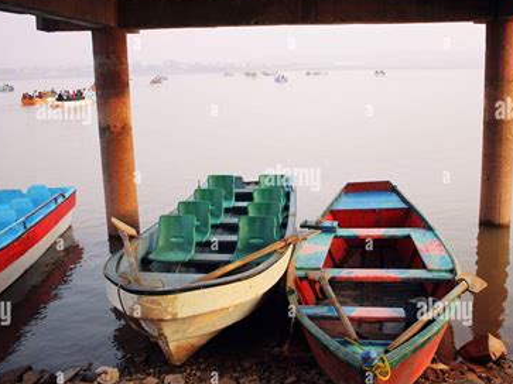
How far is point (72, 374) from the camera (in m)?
8.969
